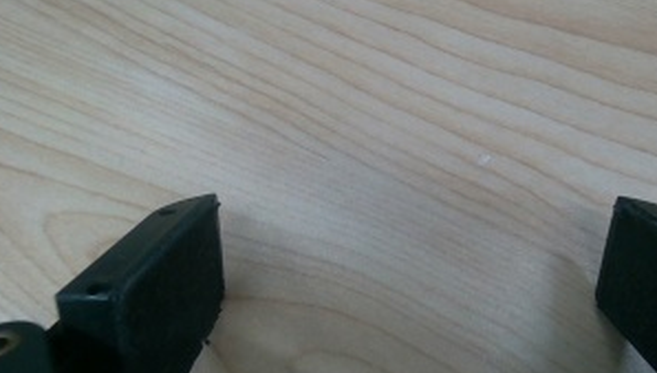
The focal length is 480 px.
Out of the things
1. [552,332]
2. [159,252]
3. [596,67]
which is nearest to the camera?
[159,252]

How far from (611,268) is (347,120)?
70 mm

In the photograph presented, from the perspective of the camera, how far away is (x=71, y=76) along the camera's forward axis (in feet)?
0.457

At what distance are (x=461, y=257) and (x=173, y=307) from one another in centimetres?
6.2

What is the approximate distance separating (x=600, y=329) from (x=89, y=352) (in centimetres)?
9.3

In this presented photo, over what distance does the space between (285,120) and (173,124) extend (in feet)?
0.096

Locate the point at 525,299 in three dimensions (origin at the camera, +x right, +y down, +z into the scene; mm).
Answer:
(42, 24, 99)

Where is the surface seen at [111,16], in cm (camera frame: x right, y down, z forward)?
(-6.5, -5.1, 15.0)

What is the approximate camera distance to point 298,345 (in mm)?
98

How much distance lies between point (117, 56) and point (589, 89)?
0.132m

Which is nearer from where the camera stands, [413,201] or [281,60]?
[413,201]

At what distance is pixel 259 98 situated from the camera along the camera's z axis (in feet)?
0.430

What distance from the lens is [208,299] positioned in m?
0.087

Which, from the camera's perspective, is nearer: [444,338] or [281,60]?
[444,338]

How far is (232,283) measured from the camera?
0.106m

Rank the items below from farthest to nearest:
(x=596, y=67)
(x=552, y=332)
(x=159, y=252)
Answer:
1. (x=596, y=67)
2. (x=552, y=332)
3. (x=159, y=252)

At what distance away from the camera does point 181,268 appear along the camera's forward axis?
2.99 inches

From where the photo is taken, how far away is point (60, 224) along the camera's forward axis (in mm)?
116

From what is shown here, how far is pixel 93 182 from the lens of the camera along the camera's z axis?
0.121 meters

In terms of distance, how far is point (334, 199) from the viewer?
4.49 inches

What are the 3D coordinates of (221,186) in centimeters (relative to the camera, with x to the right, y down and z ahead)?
(-2.6, 0.0, 11.8)

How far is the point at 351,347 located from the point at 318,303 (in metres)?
0.012

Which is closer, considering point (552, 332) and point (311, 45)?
point (552, 332)
